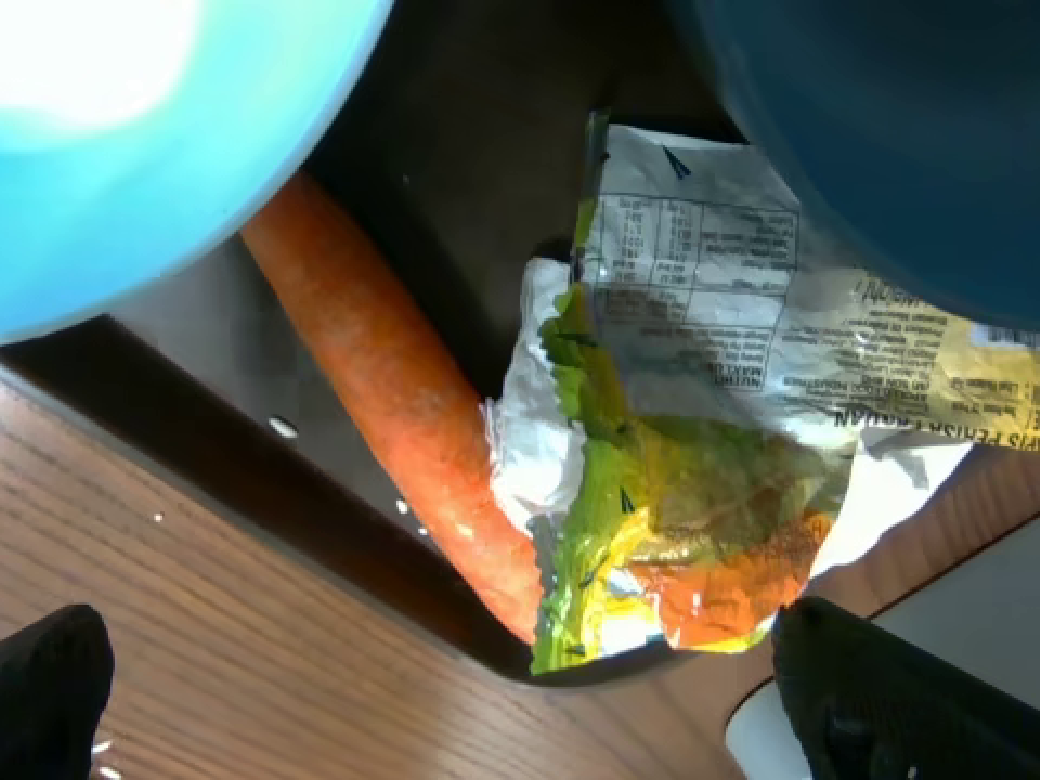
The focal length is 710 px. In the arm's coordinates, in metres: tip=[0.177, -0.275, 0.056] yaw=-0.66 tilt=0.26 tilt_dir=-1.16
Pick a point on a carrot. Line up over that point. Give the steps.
Carrot: pixel (406, 393)
Going straight down, the gripper lands at: (386, 453)
Error right in the image ≈ 0.004 m
Error up in the image ≈ 0.012 m
Image right, in the arm's axes = (cos(yaw), sin(yaw)) = (cos(-0.66), sin(-0.66)) = (0.790, -0.613)
Image up, in the arm's axes = (-sin(yaw), cos(yaw)) = (0.613, 0.790)
Move = error right * image right + error up * image up = 0.004 * (0.790, -0.613) + 0.012 * (0.613, 0.790) = (0.011, 0.007) m
Goal = tip + move = (0.177, -0.275) + (0.011, 0.007) = (0.188, -0.268) m
Length of the move = sqrt(0.011^2 + 0.007^2) = 0.013 m
Already lined up (within 0.02 m)? 0.013 < 0.02, so yes
